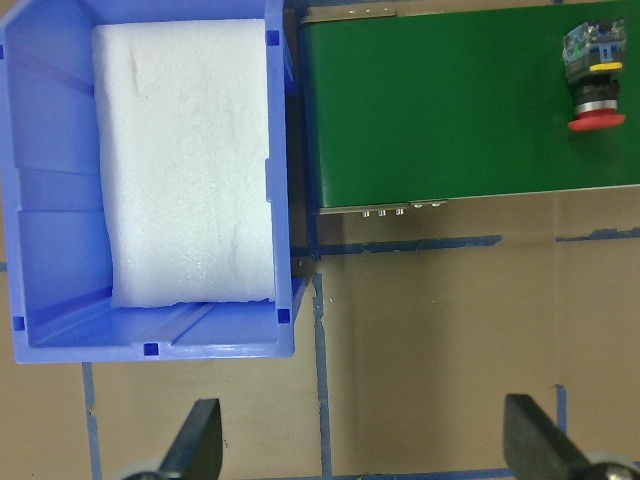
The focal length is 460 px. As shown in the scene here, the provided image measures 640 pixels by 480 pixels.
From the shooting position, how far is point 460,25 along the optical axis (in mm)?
373

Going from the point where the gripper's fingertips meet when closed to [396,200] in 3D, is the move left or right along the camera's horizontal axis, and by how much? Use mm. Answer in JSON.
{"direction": "right", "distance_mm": 48}

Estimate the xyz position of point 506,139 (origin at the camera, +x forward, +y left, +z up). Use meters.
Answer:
(0.379, -0.149, 0.082)

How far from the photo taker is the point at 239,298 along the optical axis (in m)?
0.434

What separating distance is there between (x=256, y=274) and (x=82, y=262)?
150 mm

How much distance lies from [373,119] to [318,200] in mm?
81

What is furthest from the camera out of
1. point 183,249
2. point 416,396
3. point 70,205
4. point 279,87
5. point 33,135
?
point 416,396

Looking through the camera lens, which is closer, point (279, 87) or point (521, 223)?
point (279, 87)

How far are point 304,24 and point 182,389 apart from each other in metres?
0.361

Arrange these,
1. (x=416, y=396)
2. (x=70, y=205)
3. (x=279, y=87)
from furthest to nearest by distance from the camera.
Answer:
(x=416, y=396) → (x=70, y=205) → (x=279, y=87)

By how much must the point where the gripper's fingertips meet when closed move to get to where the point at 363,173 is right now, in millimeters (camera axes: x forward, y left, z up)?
(225, -21, 113)

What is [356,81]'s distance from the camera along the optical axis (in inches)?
14.94

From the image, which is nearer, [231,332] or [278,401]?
[231,332]

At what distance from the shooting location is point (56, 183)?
37.3 cm

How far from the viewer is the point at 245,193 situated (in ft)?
1.401

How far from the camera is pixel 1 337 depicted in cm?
46.4

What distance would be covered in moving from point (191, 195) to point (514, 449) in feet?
1.168

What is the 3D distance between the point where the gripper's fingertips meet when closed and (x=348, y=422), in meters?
0.329

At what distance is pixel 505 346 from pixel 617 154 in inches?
7.92

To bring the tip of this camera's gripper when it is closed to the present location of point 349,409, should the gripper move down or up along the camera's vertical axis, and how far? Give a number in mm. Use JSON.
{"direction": "down", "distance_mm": 112}

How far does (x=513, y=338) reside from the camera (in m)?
0.454

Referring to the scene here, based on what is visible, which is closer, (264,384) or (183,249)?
(183,249)

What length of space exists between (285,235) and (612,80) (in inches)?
11.25

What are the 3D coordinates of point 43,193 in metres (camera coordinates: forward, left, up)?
(0.358, 0.218, 0.035)

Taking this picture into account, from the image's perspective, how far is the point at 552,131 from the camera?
0.378 meters

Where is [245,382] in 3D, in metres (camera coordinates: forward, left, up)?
(0.462, 0.079, -0.143)

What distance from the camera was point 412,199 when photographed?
0.385 m
